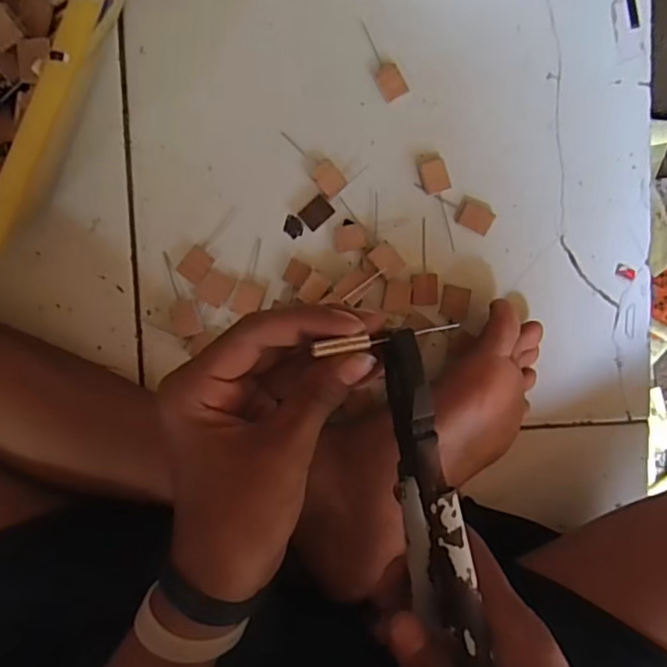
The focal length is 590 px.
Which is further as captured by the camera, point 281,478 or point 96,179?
point 96,179

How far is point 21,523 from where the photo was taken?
14.13 inches

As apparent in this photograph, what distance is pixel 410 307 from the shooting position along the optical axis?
0.445 meters

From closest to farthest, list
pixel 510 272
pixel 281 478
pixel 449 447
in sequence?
pixel 281 478 < pixel 449 447 < pixel 510 272

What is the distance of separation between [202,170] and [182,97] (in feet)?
0.178

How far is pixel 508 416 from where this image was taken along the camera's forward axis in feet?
1.382

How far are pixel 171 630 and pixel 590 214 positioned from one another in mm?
403

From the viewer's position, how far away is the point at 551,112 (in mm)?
450

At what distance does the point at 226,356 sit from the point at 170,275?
0.667 ft

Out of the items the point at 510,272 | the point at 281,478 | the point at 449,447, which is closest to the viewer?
the point at 281,478

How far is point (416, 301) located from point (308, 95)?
0.172 meters

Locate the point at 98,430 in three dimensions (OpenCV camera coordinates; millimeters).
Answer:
(-155, 64, 388)

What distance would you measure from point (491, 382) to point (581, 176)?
0.602 feet

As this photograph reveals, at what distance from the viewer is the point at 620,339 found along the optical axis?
0.465 metres

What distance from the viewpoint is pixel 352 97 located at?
0.436 m

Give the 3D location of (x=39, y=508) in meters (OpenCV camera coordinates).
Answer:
(-0.184, 0.109, 0.365)

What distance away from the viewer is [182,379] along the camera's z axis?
257 mm

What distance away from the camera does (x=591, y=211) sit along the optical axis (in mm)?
456

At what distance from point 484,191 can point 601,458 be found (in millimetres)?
238

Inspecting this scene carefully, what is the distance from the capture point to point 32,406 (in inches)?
14.82

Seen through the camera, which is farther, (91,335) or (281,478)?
(91,335)

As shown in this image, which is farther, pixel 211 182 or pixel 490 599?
pixel 211 182

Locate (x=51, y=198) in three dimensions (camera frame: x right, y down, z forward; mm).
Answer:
(-203, -97, 422)
